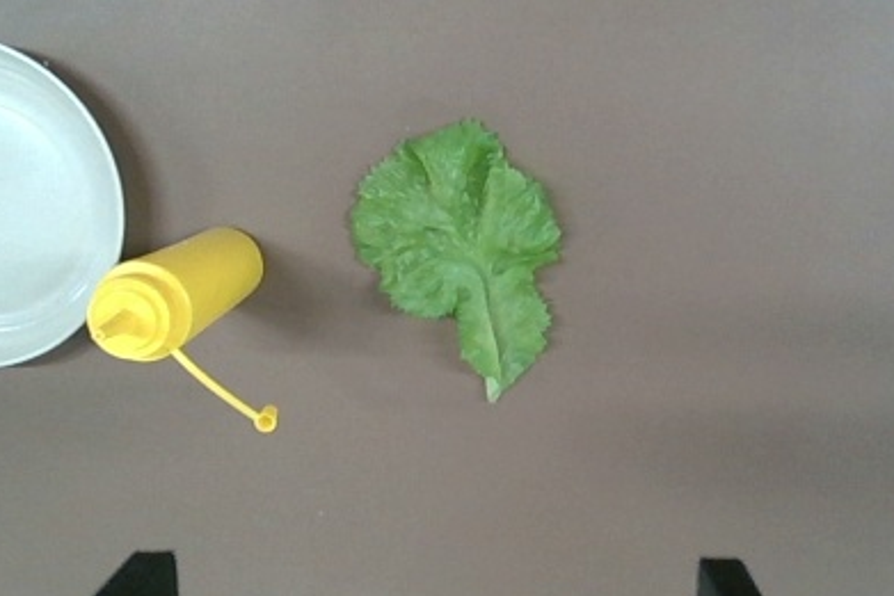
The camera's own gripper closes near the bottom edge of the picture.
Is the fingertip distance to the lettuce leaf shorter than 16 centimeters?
No

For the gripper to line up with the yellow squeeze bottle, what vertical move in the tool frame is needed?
Roughly 1.5 centimeters up.

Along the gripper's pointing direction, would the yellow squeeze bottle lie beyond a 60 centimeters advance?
No

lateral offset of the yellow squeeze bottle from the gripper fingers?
14.0 centimeters left, roughly.

